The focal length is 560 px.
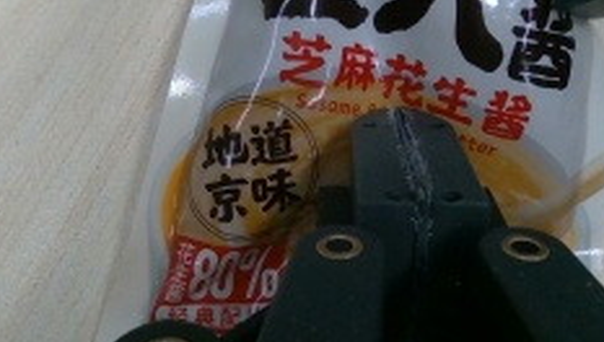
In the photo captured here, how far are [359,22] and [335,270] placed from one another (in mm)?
47

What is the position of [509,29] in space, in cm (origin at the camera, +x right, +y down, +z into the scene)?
(3.6, -2.4, 9.3)

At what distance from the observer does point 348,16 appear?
0.093 meters

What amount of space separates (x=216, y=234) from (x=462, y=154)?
0.040 metres

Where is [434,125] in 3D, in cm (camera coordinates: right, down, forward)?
(2.1, -0.7, 8.6)

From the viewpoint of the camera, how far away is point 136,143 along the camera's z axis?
114 mm

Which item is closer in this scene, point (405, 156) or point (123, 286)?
point (405, 156)

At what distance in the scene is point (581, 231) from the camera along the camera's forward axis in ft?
0.370

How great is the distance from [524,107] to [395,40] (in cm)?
2.4

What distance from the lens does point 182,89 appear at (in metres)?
0.114

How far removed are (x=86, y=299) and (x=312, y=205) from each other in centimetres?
4.7

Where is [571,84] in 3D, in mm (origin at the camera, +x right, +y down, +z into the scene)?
(47, -15, 94)

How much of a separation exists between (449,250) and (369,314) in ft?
0.067

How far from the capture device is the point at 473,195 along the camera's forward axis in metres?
0.072

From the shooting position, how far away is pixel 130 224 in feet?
0.361

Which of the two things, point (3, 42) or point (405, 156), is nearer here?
point (405, 156)

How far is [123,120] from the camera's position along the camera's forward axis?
4.50 inches

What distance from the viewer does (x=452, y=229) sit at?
0.072 metres

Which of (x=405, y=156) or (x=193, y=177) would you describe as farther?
(x=193, y=177)

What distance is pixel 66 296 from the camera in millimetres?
107

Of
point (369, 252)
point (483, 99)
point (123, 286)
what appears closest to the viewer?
point (369, 252)

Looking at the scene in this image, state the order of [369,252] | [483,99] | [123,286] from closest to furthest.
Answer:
[369,252] → [483,99] → [123,286]
